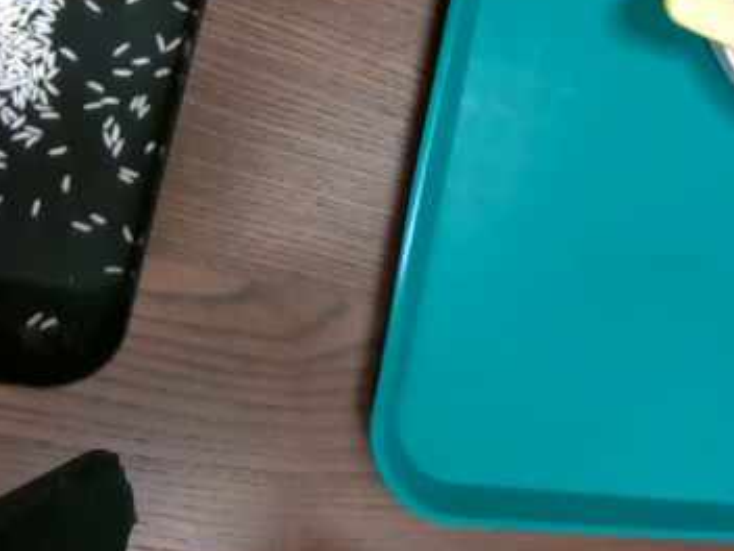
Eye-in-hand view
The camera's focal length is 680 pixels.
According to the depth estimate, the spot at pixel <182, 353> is 29.0 centimeters from the camera.
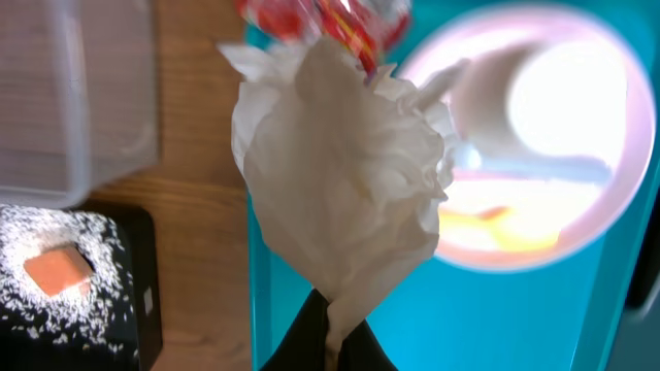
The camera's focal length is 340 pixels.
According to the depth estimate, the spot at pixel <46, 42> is 28.2 centimeters from the camera.
